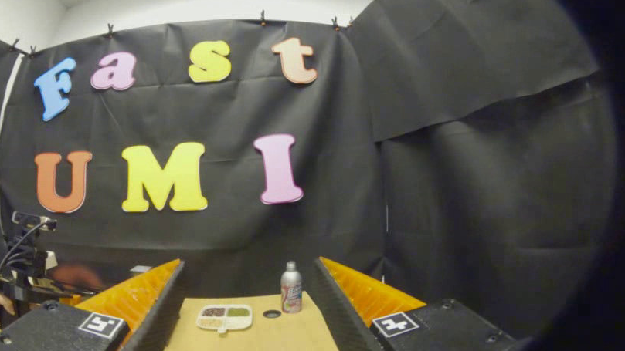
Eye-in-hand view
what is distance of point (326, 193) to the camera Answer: Looks like 1012 mm.
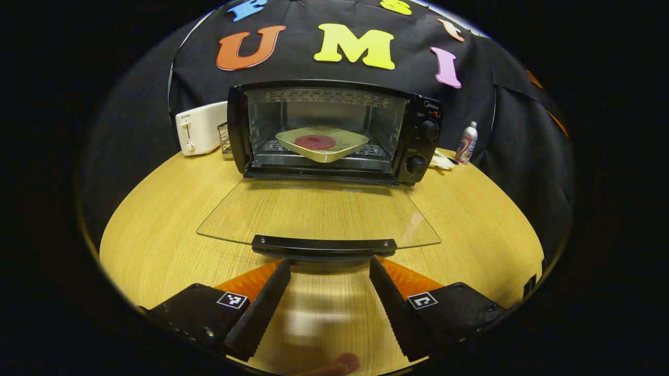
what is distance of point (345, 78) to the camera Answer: Looks like 495 mm.
